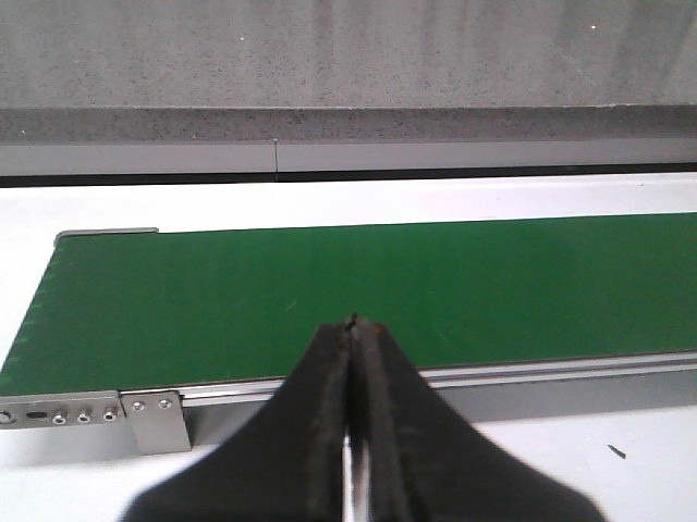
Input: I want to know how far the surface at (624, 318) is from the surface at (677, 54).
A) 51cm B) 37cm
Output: A)
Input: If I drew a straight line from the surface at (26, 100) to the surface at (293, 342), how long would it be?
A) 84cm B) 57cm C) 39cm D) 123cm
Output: C)
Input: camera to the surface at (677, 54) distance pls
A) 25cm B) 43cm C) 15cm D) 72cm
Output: D)
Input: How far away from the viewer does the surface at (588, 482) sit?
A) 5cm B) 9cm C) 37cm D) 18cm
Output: C)
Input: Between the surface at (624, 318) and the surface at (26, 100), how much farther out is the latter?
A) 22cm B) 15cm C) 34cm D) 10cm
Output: B)
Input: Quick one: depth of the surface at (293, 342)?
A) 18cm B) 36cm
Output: B)
